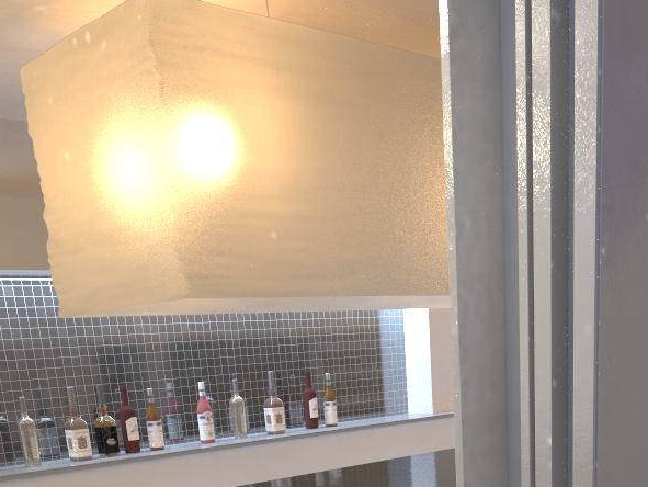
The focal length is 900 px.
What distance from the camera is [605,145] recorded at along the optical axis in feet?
2.56

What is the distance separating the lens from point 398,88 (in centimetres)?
191

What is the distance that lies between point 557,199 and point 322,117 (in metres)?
1.00

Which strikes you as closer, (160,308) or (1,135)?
(160,308)

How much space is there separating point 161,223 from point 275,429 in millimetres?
1448

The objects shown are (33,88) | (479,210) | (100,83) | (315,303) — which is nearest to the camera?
(479,210)

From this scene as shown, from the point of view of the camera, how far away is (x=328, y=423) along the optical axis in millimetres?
3067

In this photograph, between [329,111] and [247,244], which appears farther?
[329,111]

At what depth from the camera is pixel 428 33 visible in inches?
81.7

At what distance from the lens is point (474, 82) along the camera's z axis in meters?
0.92

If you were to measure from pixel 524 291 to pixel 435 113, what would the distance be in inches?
46.7

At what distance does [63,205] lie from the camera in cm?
182

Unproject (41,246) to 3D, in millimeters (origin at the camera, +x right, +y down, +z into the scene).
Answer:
(-701, 17, 2497)

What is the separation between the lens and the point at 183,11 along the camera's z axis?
1626 millimetres

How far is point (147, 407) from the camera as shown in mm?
2752

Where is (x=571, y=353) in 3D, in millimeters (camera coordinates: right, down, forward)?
(212, 85, 804)

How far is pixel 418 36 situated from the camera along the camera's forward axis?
2091 mm

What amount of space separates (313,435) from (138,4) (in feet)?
5.07

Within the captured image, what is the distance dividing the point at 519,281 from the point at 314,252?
924mm

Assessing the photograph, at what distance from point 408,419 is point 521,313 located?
239 cm

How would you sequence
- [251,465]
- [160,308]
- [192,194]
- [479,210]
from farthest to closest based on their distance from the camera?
[251,465] > [160,308] > [192,194] > [479,210]

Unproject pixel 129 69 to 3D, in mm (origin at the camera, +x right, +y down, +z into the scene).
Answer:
(-290, -234, 1622)
